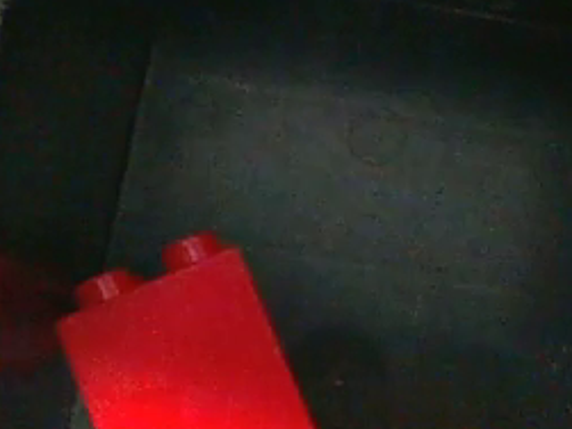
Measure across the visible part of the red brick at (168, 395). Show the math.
True size ≈ 3.1 cm
Endpoints: (94, 427), (281, 347)
Size in pixels = √((281 - 94)² + (427 - 347)²) = 203 px
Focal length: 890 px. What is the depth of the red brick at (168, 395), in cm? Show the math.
Depth = focal length × true size / size in pixels = 890 × 3.1 / 203 = 13.6 cm
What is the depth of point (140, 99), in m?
0.182
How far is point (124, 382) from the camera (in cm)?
13.9
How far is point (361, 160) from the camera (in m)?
0.180
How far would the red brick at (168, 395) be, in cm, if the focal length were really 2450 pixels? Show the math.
Depth = focal length × true size / size in pixels = 2450 × 3.1 / 203 = 37.4 cm
